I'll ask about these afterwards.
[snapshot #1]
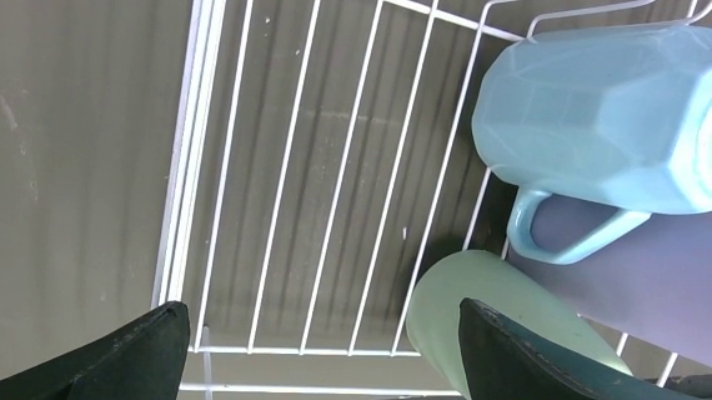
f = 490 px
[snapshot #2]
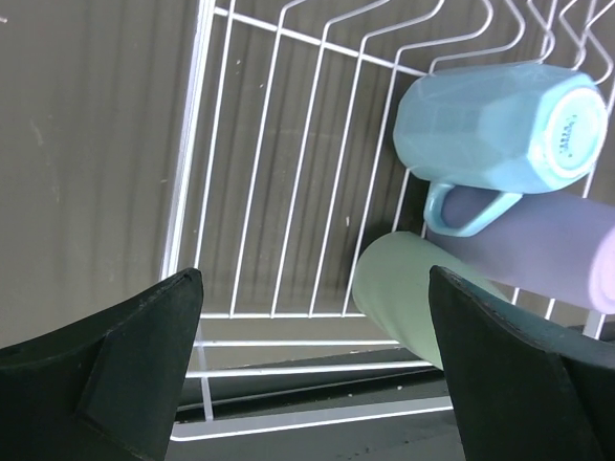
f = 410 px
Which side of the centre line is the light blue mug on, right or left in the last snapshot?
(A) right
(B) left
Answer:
(A)
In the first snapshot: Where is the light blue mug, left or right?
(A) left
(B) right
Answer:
(B)
